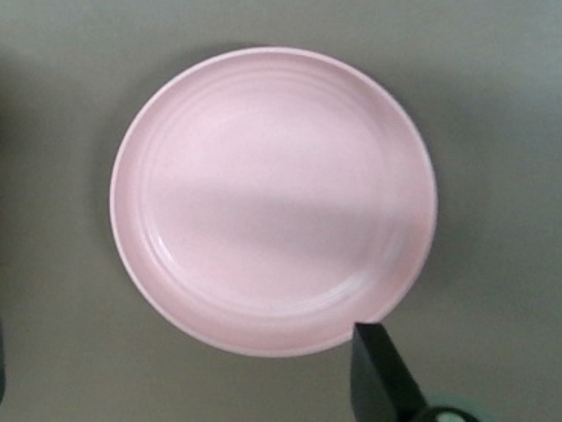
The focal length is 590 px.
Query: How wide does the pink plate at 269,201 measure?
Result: About 20.4 cm, judging by the image.
